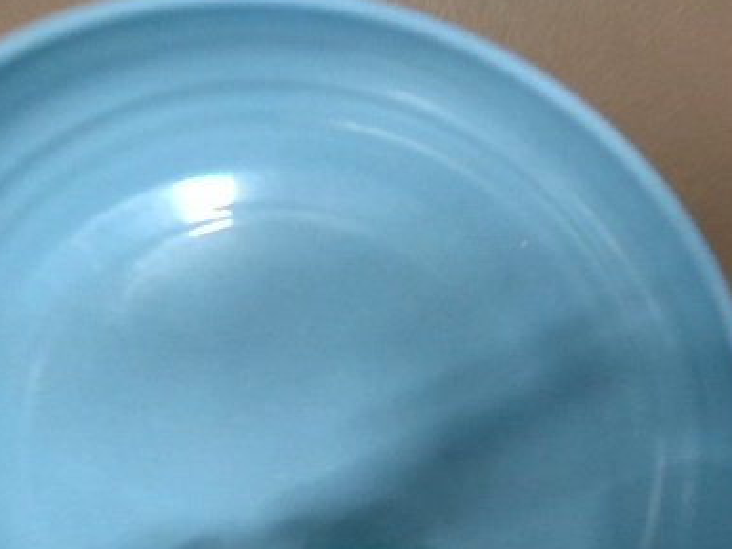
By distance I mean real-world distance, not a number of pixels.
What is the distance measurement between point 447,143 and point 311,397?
0.061 metres

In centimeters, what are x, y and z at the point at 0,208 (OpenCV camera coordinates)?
(-7.4, -1.3, 15.2)

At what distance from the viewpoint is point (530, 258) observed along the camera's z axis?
15.2cm

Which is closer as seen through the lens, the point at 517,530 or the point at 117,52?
the point at 117,52

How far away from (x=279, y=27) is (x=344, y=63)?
0.044 feet

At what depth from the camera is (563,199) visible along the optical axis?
14.5 cm

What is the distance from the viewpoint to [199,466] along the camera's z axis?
0.534 feet

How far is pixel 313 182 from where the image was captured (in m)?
0.153

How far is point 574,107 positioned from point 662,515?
87 mm

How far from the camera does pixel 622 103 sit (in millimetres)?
155

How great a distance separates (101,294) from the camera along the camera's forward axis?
0.158m

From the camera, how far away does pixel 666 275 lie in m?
0.140

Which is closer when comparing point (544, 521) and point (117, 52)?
point (117, 52)

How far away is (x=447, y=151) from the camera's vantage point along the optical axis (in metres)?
0.148

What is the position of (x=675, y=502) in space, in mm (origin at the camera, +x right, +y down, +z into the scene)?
(65, 48, 149)

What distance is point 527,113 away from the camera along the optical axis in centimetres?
13.8

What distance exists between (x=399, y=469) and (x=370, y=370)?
0.023 meters

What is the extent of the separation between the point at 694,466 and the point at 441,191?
0.077 meters

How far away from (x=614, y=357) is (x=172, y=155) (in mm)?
100

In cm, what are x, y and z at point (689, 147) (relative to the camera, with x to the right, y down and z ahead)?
(6.9, -2.7, 15.6)
